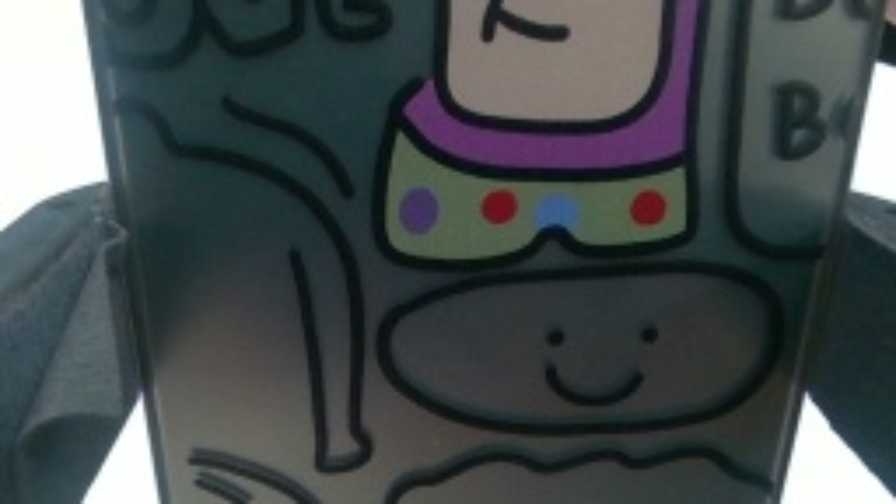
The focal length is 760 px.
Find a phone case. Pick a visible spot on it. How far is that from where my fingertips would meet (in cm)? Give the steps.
Where the fingertips would meet: at (464, 240), depth ≈ 10.8 cm
Phone case: at (484, 71), depth ≈ 6.9 cm
Forward = object depth - fingertip depth = 6.9 - 10.8 = -3.9 cm
Right of the fingertips ≈ 0.0 cm
Down from the fingertips ≈ -1.4 cm
Total distance = √(forward² + right² + down²) = √((-3.9)² + 0.0² + (-1.4)²) = 4.1 cm
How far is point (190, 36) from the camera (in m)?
0.067
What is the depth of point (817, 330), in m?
0.084
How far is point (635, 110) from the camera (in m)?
0.071
